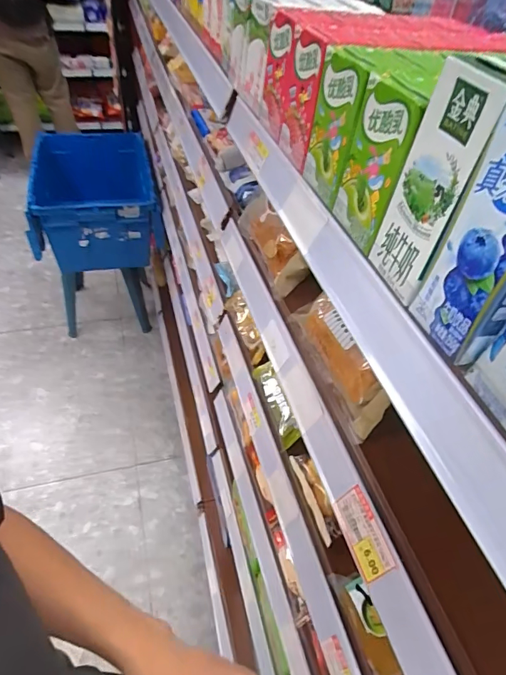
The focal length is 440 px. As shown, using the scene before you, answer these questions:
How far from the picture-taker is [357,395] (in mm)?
419

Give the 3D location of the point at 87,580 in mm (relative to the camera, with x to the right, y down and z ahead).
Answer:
(-151, 221, 403)

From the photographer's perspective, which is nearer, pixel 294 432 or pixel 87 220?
pixel 294 432

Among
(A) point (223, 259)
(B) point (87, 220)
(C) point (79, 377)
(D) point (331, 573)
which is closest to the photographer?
(D) point (331, 573)

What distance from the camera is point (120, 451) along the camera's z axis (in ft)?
5.617

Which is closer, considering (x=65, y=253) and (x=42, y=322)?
(x=65, y=253)

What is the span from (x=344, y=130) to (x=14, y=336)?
2.083 m

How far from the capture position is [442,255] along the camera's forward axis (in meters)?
0.245

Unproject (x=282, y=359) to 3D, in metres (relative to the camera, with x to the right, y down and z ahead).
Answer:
(0.033, 0.025, 0.506)

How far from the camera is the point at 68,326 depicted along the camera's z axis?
2136mm

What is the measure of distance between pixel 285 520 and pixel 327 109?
1.549 ft

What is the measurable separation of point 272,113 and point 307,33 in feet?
0.339

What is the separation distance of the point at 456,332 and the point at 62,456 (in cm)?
169.2

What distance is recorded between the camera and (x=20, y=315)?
2120 mm

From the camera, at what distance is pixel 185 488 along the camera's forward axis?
1.599 meters

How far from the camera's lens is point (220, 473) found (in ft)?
4.025

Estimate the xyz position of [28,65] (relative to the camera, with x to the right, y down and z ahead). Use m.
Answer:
(-1.127, -1.366, 2.228)

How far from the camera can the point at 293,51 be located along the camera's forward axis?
39.3 cm

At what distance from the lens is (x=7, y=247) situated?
2.452 meters

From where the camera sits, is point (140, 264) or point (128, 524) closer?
point (128, 524)

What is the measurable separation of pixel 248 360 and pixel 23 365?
154.7cm

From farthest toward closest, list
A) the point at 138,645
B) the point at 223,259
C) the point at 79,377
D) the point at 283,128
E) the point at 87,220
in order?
the point at 79,377 → the point at 87,220 → the point at 223,259 → the point at 283,128 → the point at 138,645

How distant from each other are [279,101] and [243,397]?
432 millimetres
